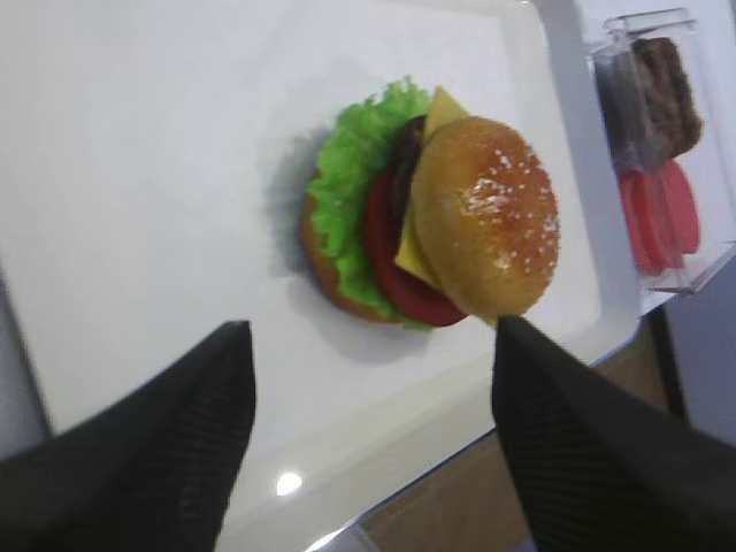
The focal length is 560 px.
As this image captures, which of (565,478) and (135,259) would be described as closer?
(565,478)

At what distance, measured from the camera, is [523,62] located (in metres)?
0.372

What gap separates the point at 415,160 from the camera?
23.9 centimetres

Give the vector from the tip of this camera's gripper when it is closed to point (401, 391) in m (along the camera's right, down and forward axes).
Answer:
(0.015, 0.044, 0.163)

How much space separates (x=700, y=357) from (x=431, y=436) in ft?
6.271

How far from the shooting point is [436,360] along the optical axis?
0.301 m

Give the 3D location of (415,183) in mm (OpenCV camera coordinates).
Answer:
(19, -27, 232)

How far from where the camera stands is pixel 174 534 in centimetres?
7.6

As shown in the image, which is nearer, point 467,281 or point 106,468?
point 106,468

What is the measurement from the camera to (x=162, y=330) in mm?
215

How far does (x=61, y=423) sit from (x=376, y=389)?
0.446 feet

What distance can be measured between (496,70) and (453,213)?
0.557 ft

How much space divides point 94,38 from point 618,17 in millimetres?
323

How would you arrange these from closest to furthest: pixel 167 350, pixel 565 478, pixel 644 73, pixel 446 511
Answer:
pixel 565 478, pixel 167 350, pixel 644 73, pixel 446 511

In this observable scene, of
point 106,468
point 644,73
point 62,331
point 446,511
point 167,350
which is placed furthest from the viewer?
point 446,511

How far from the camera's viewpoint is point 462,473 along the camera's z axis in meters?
1.474

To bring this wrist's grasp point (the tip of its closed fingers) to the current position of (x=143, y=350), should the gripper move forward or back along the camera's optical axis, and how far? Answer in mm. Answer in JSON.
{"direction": "forward", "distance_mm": 89}

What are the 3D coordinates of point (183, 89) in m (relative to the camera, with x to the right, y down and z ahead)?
(-0.074, -0.064, 0.226)

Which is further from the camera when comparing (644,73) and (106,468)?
(644,73)

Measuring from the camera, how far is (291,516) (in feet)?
0.775

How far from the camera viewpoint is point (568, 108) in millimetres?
391

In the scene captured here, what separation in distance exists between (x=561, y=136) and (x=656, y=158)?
6.2 centimetres

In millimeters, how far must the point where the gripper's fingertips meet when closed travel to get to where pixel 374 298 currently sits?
126

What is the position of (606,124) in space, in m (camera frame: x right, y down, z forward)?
(0.161, -0.085, 0.386)

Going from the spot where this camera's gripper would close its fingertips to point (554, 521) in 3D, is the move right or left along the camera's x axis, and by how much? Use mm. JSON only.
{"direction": "right", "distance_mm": 28}

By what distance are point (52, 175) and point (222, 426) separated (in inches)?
5.47

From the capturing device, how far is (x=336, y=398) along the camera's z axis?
259 mm
